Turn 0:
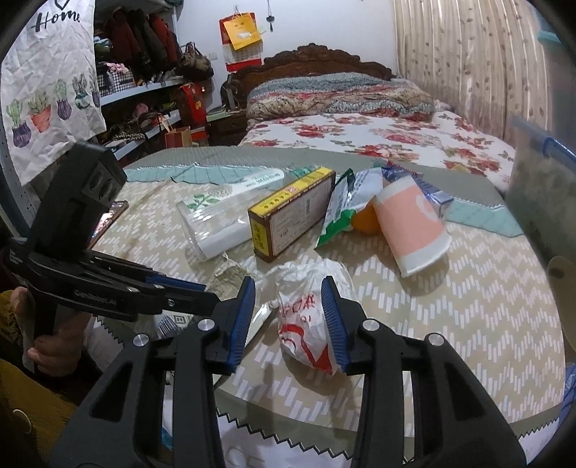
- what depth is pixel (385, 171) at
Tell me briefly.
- Roughly 0.284 meters from the viewpoint.
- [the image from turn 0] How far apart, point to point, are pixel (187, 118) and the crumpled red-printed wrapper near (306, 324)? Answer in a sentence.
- That's roughly 2.203 meters.
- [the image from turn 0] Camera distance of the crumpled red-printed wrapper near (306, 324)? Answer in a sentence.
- It's roughly 0.125 meters from the lens.
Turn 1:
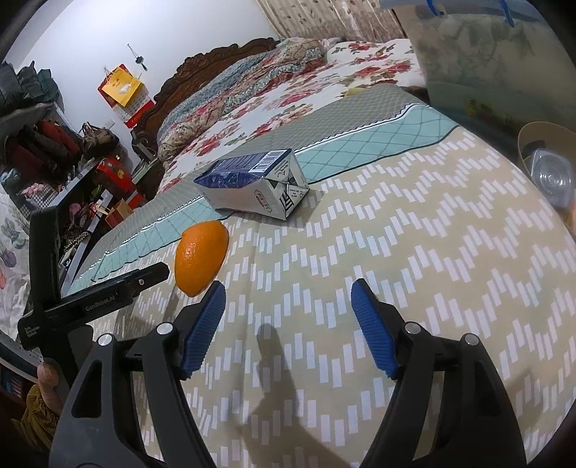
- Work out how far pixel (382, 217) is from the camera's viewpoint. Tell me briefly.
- 0.151 meters.
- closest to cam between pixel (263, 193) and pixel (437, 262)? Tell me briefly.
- Should be pixel (437, 262).
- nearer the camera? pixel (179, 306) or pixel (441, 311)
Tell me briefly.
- Going with pixel (441, 311).
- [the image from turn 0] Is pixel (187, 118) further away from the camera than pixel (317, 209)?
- Yes
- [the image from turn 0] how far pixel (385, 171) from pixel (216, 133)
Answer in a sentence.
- It comes to 1.961 meters.
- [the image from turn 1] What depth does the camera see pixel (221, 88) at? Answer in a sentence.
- Pixel (221, 88) sits about 1.541 meters away.
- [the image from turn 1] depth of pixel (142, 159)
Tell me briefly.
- Around 1.874 meters.
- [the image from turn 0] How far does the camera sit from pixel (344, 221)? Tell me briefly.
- About 0.195 meters.
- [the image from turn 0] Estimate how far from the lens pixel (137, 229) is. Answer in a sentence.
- I'd estimate 0.293 meters.
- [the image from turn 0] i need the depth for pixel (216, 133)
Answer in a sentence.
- It's about 1.864 meters away.
